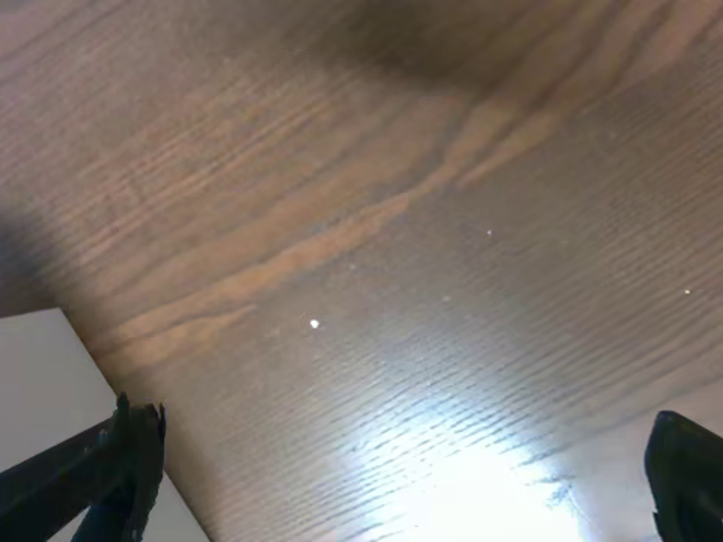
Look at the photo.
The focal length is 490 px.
- What's the distance from my viewpoint to the spot at 467,85?
- roughly 10.5 inches
- What distance separates the spot at 704,181 from the camera?
- roughly 9.8 inches
- Which object, the spot at 80,188 or the spot at 652,455, has more distance to the camera?
- the spot at 80,188
- What's the camera's distance to the spot at 539,487?
- roughly 10.9 inches
